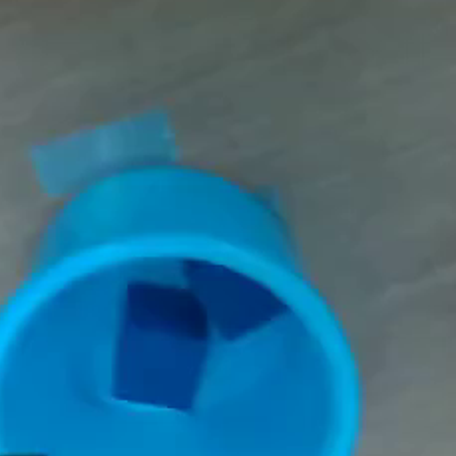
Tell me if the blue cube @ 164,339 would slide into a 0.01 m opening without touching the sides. No
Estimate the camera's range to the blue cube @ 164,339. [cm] Approximately 35.4 cm
